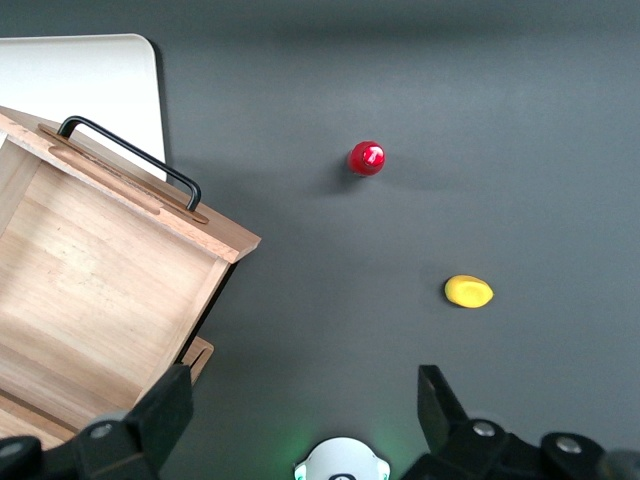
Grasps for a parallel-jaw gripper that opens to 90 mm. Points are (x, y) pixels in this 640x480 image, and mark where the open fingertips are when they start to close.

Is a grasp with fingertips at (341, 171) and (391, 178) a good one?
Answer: No

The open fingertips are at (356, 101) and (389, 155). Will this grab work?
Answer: No

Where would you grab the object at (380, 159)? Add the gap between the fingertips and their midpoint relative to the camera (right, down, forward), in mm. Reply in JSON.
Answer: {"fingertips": [[360, 135], [374, 179]], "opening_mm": 62, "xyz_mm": [58, -113, 526]}

